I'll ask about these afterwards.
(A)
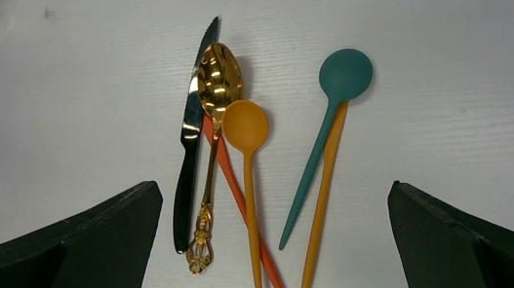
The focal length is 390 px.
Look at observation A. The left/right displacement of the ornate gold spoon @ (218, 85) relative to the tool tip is 4 centimeters left.
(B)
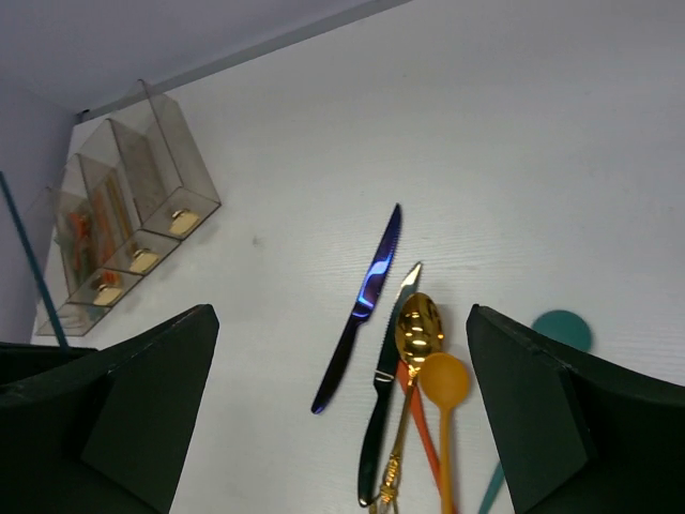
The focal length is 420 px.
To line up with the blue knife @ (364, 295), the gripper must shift right.
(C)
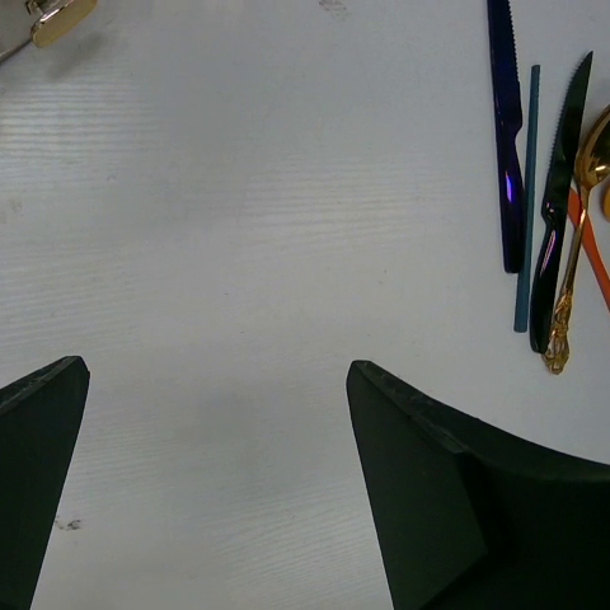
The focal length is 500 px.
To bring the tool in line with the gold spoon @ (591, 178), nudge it right.
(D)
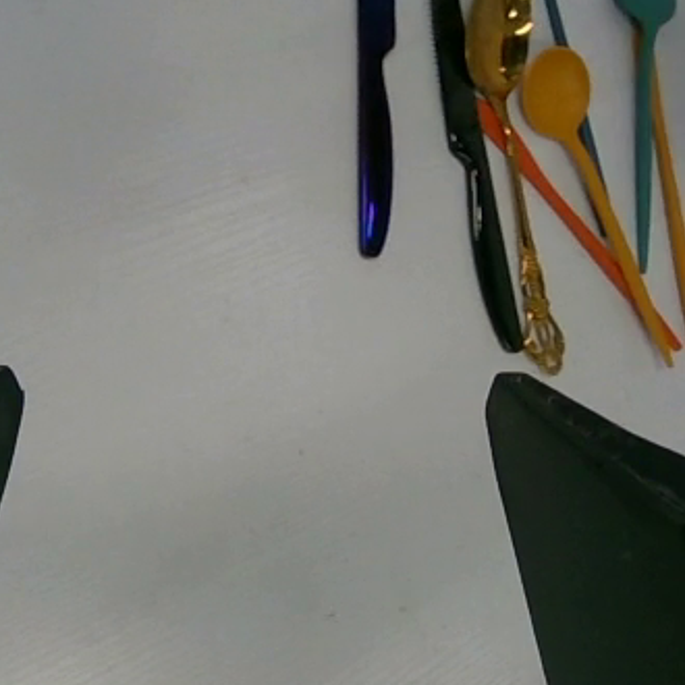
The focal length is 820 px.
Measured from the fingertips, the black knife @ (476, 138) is 28 centimeters away.
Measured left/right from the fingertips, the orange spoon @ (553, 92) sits 14 centimeters right.
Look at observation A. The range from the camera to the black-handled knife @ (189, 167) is 35 centimeters.
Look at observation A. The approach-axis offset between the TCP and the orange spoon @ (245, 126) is 14 centimeters.
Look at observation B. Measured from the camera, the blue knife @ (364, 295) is 40 centimeters away.
